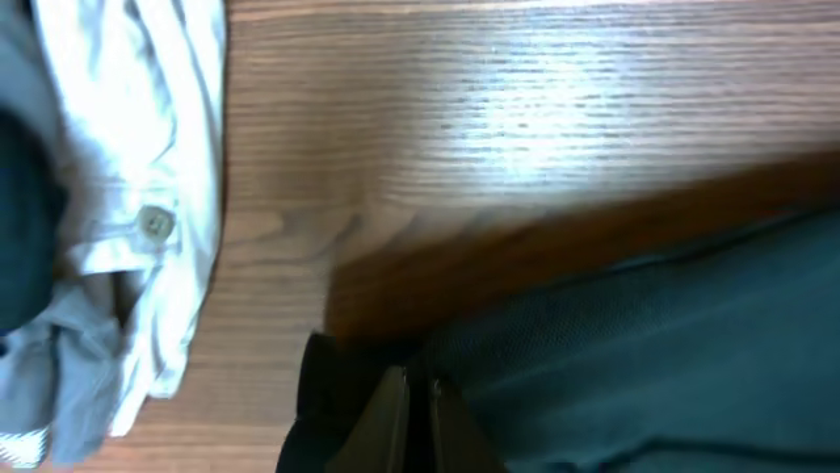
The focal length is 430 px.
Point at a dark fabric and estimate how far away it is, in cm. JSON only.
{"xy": [30, 191], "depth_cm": 13.3}
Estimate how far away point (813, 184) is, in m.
0.200
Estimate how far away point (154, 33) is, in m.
0.164
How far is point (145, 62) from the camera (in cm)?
16.4
